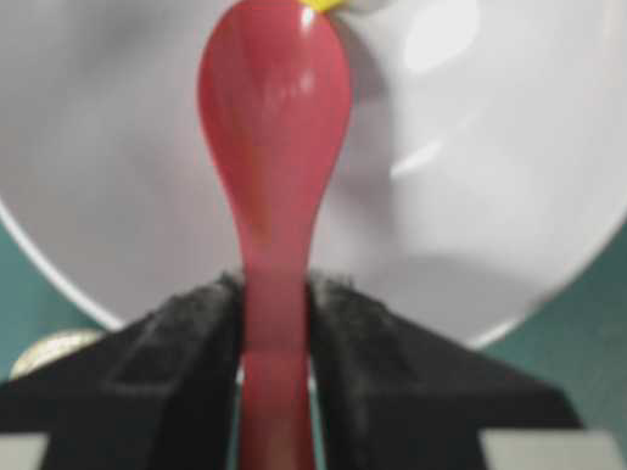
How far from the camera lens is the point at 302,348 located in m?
0.158

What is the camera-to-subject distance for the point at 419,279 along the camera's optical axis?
0.614ft

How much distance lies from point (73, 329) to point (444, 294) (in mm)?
137

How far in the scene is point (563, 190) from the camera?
167 millimetres

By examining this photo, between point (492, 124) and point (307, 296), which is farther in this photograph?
point (492, 124)

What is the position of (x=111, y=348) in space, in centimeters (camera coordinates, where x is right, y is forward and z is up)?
(-2.7, 10.4, -1.5)

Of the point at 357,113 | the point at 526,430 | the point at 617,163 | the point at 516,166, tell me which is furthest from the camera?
the point at 357,113

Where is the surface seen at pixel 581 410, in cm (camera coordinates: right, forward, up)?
(7.7, 23.0, -5.1)

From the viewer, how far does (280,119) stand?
18.2 cm

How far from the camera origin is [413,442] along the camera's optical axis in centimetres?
7.8

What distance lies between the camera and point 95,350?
0.338 feet

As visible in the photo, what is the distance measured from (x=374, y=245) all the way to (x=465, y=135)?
0.036 metres

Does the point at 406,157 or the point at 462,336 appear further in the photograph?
the point at 406,157

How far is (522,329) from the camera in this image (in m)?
0.228

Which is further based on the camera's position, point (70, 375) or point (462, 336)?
point (462, 336)

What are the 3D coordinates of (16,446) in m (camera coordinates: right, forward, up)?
(-0.028, 0.074, -0.020)

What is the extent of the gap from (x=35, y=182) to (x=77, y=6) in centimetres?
4.6

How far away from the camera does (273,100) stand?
183mm

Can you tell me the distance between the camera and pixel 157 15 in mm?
211

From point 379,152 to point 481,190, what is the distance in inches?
1.33

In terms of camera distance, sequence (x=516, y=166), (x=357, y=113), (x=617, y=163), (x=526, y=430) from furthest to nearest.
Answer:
(x=357, y=113) > (x=516, y=166) > (x=617, y=163) > (x=526, y=430)

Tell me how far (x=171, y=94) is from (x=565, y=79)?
3.97 inches

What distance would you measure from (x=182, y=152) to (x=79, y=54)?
36 millimetres
